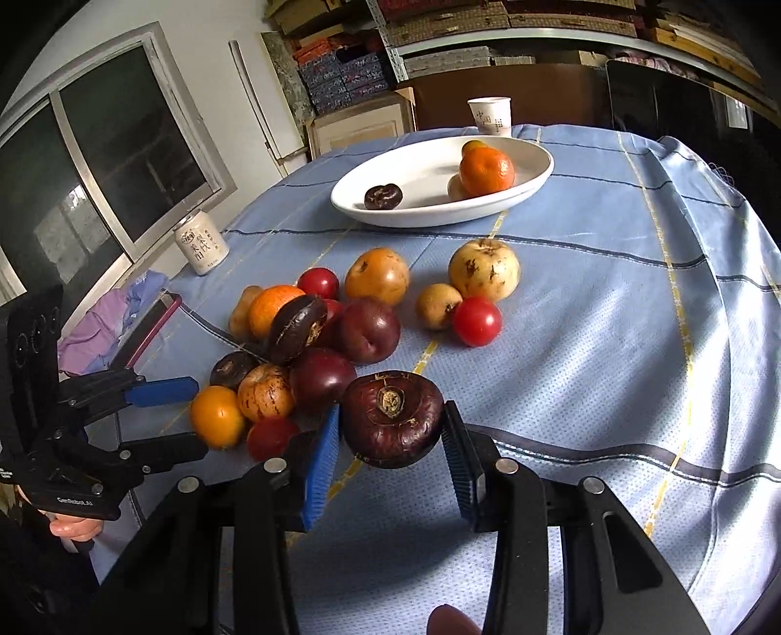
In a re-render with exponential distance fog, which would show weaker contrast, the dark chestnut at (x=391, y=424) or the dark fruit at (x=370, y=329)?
The dark fruit
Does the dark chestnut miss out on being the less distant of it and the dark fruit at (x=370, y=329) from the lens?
No
